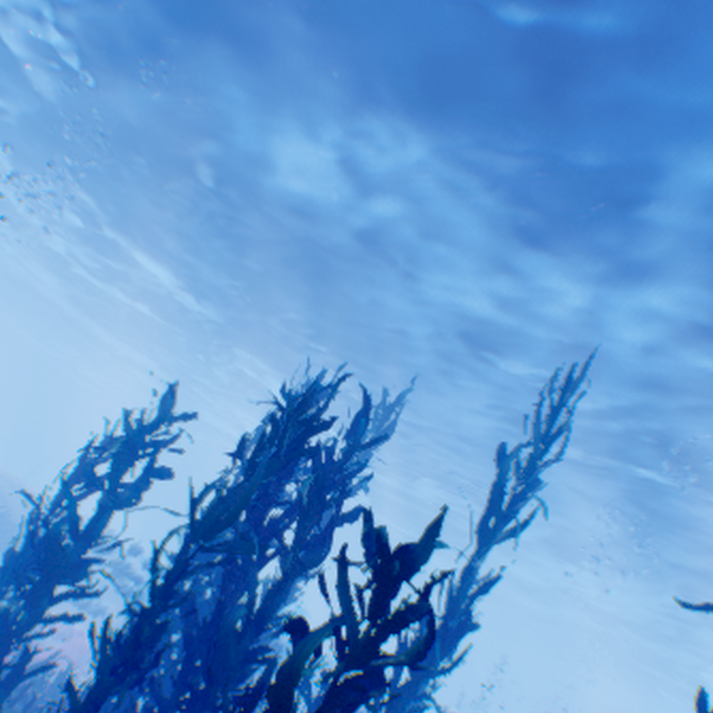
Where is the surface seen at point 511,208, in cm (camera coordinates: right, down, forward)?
(278, -256, 1307)

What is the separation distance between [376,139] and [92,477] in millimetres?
8411

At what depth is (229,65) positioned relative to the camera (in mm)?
14011

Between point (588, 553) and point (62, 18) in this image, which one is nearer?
point (62, 18)

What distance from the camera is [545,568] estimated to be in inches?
1396

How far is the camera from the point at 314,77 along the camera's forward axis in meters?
13.0

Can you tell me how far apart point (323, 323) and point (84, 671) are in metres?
12.8

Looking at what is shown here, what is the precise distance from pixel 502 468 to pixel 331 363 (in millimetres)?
18149

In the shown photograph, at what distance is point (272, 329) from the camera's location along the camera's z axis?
25914mm

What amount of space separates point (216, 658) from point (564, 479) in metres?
19.2

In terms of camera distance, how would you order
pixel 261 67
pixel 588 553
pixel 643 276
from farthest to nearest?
pixel 588 553, pixel 261 67, pixel 643 276

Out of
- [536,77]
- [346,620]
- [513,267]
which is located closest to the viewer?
[346,620]

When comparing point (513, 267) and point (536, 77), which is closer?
point (536, 77)

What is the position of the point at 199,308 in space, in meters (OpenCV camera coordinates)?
(-6.49, -1.77, 28.47)

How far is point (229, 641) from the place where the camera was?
5.68 m

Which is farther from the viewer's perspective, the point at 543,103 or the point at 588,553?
the point at 588,553

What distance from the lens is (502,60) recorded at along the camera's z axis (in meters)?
10.6

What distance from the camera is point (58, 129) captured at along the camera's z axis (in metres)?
20.8

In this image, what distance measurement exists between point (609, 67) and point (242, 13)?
6.34 m

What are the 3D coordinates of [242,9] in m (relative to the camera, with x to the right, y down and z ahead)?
(-1.97, -5.73, 12.57)

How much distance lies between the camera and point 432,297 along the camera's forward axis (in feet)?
57.0

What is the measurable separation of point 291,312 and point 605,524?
44.7 feet

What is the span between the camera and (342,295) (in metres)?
20.1
